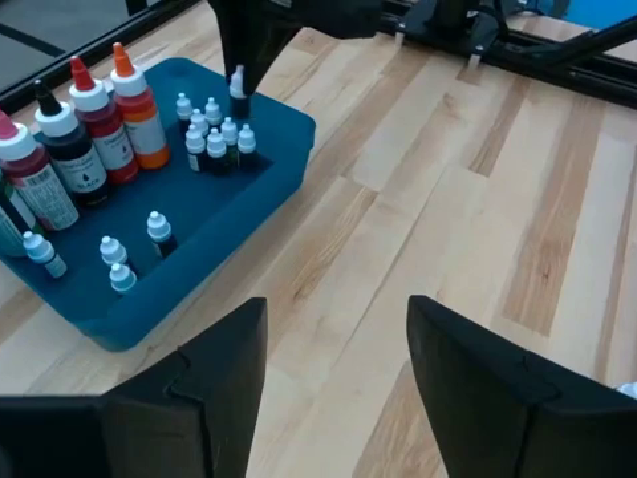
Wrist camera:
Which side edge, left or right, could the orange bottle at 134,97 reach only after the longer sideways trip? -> right
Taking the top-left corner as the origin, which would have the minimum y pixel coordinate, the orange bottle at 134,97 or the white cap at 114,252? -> the orange bottle
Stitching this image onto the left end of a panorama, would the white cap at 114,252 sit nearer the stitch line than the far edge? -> no
